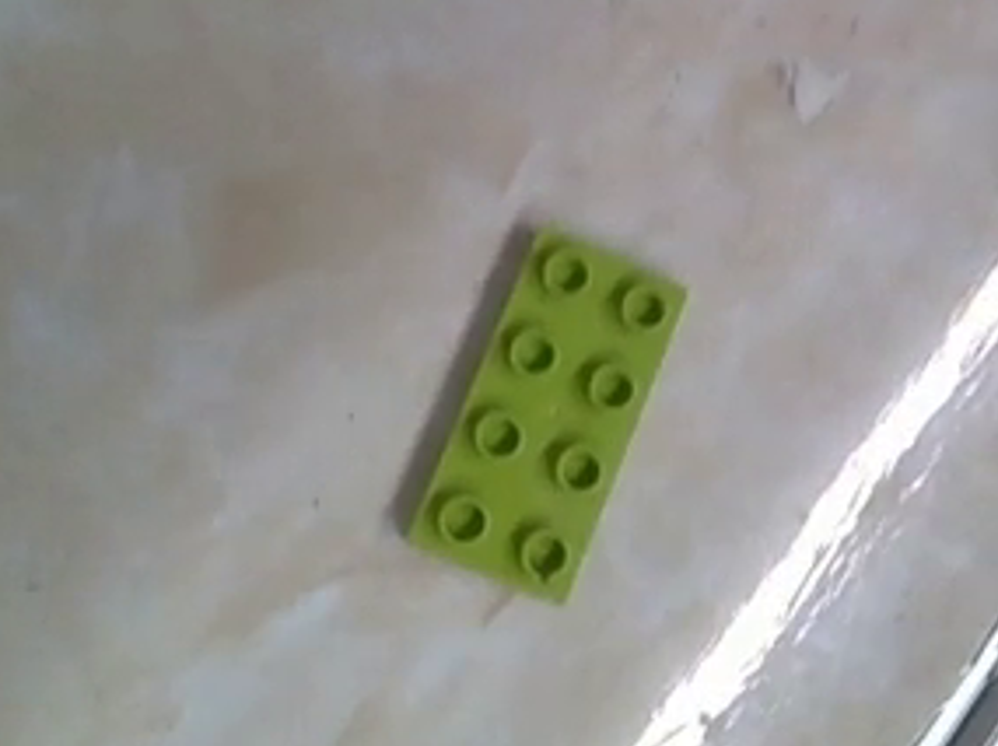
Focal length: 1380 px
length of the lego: 6 centimetres
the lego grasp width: 3 centimetres
